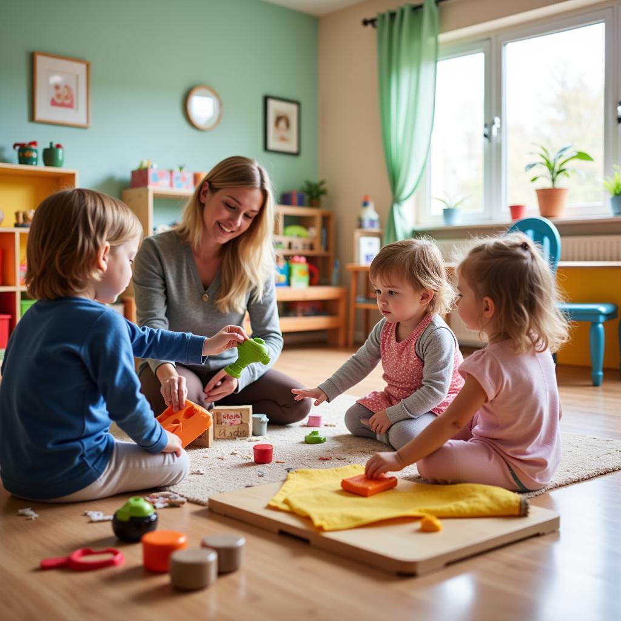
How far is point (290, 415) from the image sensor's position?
2.30m

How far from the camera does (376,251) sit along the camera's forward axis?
16.4 ft

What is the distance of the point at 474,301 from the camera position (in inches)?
60.4

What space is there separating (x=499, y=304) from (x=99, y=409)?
2.77 feet

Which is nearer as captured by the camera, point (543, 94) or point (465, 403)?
point (465, 403)

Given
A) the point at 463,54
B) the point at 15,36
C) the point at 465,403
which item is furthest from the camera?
the point at 463,54

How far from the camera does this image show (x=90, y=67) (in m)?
4.28

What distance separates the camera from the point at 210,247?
225 cm

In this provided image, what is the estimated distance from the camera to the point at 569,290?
12.9ft

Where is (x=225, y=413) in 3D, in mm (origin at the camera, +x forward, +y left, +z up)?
(2090, 245, -296)

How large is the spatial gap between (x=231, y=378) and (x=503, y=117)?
3.17m

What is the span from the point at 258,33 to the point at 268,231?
3.34 metres

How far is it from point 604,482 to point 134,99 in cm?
375

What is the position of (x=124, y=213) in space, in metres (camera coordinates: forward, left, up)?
(1.46, 0.37, 0.20)

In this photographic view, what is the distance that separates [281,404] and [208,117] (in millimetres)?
3097

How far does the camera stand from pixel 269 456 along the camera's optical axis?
1.79 meters

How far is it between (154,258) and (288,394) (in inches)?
23.3

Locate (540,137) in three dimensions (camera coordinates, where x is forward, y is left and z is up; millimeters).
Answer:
(4383, -1390, 1046)

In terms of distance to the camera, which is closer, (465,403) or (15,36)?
(465,403)

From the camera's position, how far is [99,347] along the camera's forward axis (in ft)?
4.50

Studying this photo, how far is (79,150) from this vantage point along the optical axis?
4.27 meters

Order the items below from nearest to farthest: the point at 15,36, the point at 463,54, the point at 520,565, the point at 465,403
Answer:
the point at 520,565
the point at 465,403
the point at 15,36
the point at 463,54
